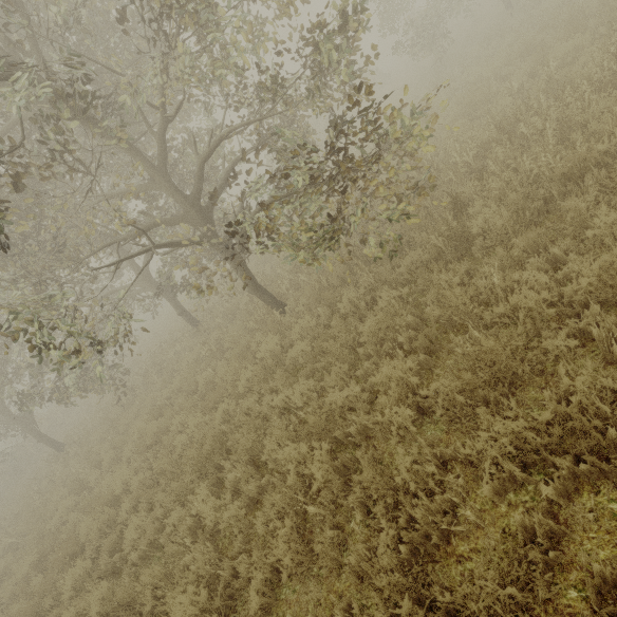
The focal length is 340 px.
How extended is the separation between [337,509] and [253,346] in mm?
4984

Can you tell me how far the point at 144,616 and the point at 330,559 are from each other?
128 inches

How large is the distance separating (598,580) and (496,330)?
8.50 ft

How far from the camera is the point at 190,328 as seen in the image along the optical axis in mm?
15426

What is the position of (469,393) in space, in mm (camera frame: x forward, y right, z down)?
(3651, 1727, 923)

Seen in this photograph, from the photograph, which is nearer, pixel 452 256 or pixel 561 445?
pixel 561 445

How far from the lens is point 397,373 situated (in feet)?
13.9

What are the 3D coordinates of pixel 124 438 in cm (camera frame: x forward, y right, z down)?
(1049, -586, 416)

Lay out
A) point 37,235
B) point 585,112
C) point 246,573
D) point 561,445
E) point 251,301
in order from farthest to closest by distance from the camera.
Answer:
point 251,301 > point 37,235 > point 585,112 > point 246,573 > point 561,445

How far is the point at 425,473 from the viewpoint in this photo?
3469 mm

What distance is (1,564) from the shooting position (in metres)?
9.88

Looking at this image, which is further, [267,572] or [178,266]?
[178,266]

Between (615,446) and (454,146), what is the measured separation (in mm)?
7114

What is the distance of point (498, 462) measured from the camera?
310 centimetres

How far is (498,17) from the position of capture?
1489 centimetres

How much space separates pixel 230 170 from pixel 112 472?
29.0 ft

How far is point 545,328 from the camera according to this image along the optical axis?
3.79 metres

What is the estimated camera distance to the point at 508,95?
8.54m

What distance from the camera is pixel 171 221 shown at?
303 inches

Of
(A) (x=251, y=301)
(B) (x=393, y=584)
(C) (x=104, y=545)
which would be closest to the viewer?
(B) (x=393, y=584)

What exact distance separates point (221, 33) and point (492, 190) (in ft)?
16.5

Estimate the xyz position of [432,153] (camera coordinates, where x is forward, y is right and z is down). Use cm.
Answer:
(969, 347, -432)

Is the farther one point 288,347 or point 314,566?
point 288,347
